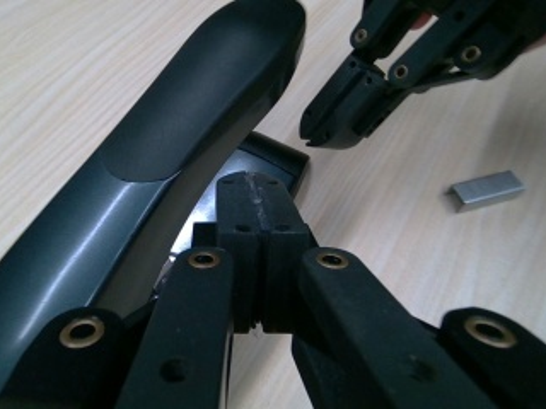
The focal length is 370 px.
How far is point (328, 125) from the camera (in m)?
0.159
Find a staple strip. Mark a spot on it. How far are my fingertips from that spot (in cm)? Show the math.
Where the fingertips would meet: at (254, 211), depth ~ 11.2 cm
Staple strip: at (488, 190), depth ~ 19.2 cm
Ahead = object depth - fingertip depth = 19.2 - 11.2 = 8.0 cm
Right of the fingertips ~ 13.0 cm
Down from the fingertips ~ -1.0 cm
Total distance = sqrt(ahead**2 + right**2 + down**2) = sqrt(8.0**2 + 13.0**2 + (-1.0)**2) = 15.3 cm
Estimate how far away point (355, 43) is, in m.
0.148
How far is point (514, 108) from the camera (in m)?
0.233
